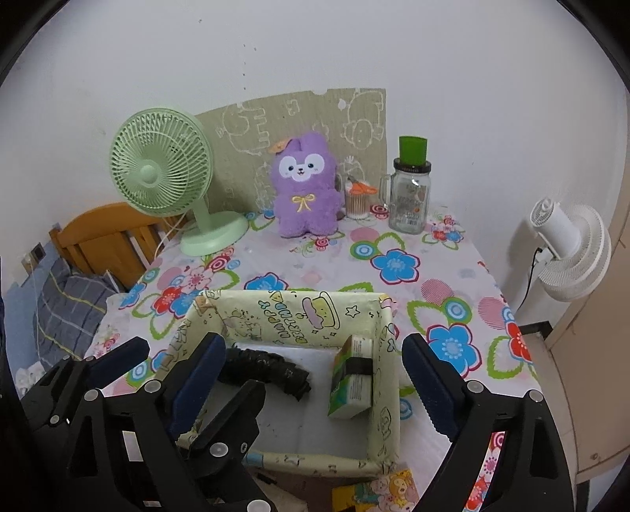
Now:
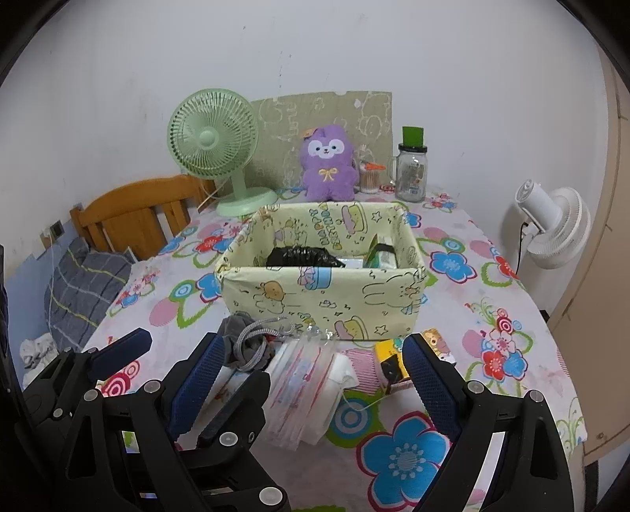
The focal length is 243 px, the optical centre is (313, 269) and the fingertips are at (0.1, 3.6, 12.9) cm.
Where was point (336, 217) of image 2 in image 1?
[295, 310]
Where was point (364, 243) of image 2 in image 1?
[336, 338]
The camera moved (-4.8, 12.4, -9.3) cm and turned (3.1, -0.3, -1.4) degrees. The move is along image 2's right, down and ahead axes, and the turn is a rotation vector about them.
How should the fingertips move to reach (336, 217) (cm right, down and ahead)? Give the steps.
Match in image 1: (295, 310)
Lens distortion: small
Without the rotation = (295, 310) rotated by (-3.1, 0.3, 1.4) degrees = (295, 323)
Shift in y = 323 - 217 = 106 px
Pixels from centre = 323 - 269 = 54 px
Depth = (focal length · move down - pixels from centre · move ahead) / shift = (243 · 12.4 - 54 · (-9.3)) / 106 = (3013.2 - (-502.2)) / 106 = 3515.4 / 106 = 33.2 cm
Right of the camera ≈ 3.2 cm
Down from the camera ≈ -7.3 cm
From the fingertips = (right, down, depth) - fingertips = (3.2, -7.3, 33.2) - (0.1, 3.6, 12.9) = (3.1, -10.9, 20.3) cm
Between the fingers? no
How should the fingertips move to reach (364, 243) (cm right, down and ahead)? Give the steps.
Match in image 1: (336, 338)
Lens distortion: small
Without the rotation = (336, 338) rotated by (-3.1, 0.3, 1.4) degrees = (336, 353)
Shift in y = 353 - 243 = 110 px
Pixels from centre = 353 - 269 = 84 px
Depth = (focal length · move down - pixels from centre · move ahead) / shift = (243 · 12.4 - 84 · (-9.3)) / 110 = (3013.2 - (-781.2)) / 110 = 3794.4 / 110 = 34.5 cm
Right of the camera ≈ 7.4 cm
Down from the camera ≈ -3.8 cm
From the fingertips = (right, down, depth) - fingertips = (7.4, -3.8, 34.5) - (0.1, 3.6, 12.9) = (7.3, -7.4, 21.6) cm
Between the fingers? no
